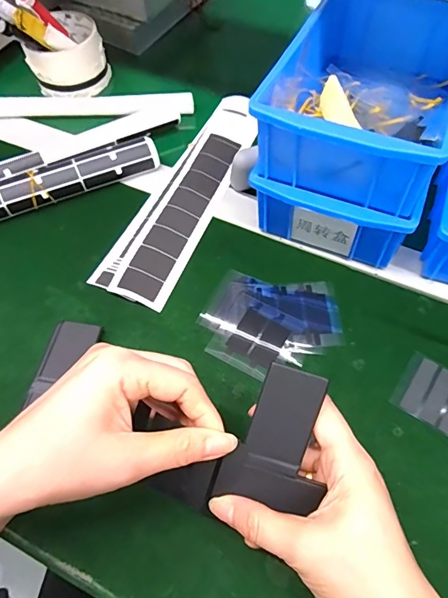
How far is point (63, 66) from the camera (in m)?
0.472
